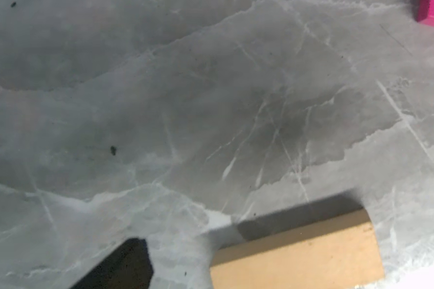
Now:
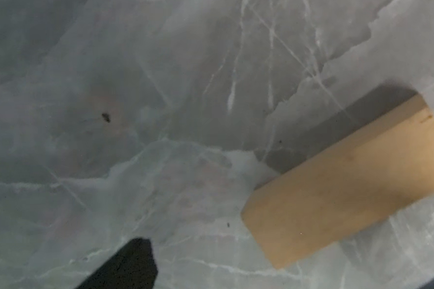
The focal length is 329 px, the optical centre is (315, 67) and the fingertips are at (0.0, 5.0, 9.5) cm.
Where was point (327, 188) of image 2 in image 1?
[284, 262]
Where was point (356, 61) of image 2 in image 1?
[329, 172]
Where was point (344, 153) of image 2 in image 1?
[306, 238]
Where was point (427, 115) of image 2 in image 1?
[369, 227]
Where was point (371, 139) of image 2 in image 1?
[328, 234]
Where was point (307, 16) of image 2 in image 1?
[304, 129]
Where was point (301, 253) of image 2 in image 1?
out of view
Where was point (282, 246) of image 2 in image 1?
out of view
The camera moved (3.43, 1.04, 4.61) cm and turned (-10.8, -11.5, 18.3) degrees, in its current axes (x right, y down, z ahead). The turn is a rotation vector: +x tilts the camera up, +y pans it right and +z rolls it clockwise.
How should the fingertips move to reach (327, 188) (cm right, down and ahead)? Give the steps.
Match in image 1: (284, 262)
Lens distortion: small
Corrected for the turn = (284, 262) rotated by (10.8, 11.5, -18.3) degrees = (398, 179)
Disparity in x = 398 - 327 = 71 px
Pixels from centre = 398 - 315 = 83 px
Depth = (focal length × move right - pixels from centre × move ahead) / disparity = (329 × 3.43 - 83 × 4.61) / 71 = (1128.47 - 382.63) / 71 = 745.84 / 71 = 10.5 cm
Right of the camera ≈ 0.4 cm
Down from the camera ≈ 3.6 cm
Offset = (right, down, depth) - fingertips = (0.4, 3.6, 10.5) - (0.0, 5.0, 9.5) = (0.4, -1.4, 1.0) cm
Between the fingers? no
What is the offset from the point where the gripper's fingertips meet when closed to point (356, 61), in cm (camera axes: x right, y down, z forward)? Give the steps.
Match in image 1: (329, 172)
Lens distortion: small
Corrected for the turn = (329, 172) rotated by (10.8, 11.5, -18.3) degrees = (417, 90)
Disparity in x = 417 - 356 = 61 px
Pixels from centre = 417 - 315 = 102 px
Depth = (focal length × move right - pixels from centre × move ahead) / disparity = (329 × 3.43 - 102 × 4.61) / 61 = (1128.47 - 470.22) / 61 = 658.25 / 61 = 10.8 cm
Right of the camera = (x - centre x) × depth / focal length = (356 - 315) × 10.8 / 329 = 1.3 cm
Down from the camera = (y - centre y) × depth / focal length = (61 - 67) × 10.8 / 329 = -0.2 cm
Offset = (right, down, depth) - fingertips = (1.3, -0.2, 10.8) - (0.0, 5.0, 9.5) = (1.3, -5.2, 1.3) cm
Between the fingers? no
